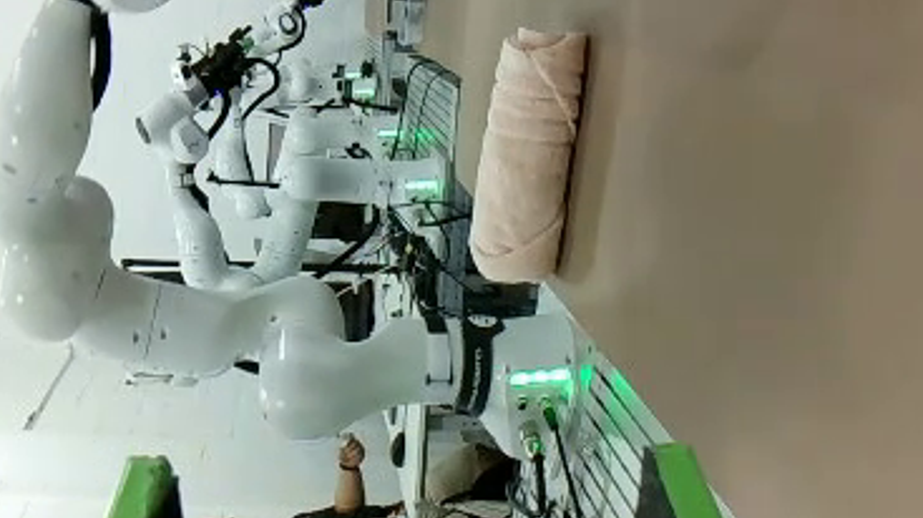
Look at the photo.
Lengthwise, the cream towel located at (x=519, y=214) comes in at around 0.208 meters.
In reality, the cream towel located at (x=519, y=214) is 0.076 meters wide.
